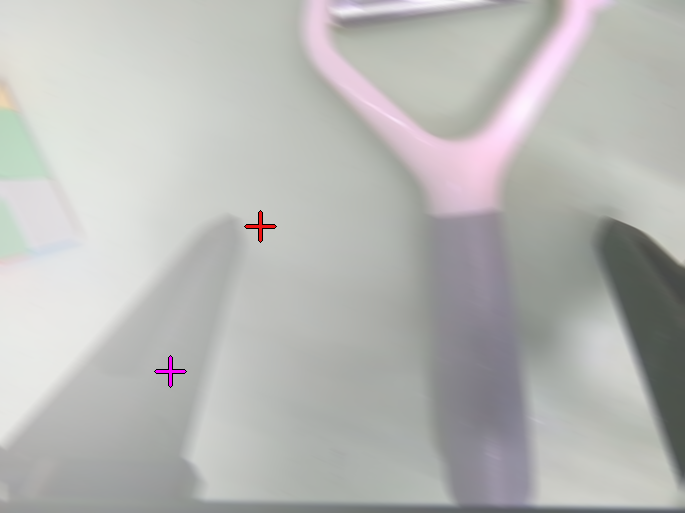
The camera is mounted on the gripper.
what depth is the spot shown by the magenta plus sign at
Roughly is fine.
around 8 centimetres

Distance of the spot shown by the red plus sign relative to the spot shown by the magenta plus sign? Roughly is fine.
around 5 centimetres

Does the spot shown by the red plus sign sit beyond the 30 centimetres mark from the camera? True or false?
false

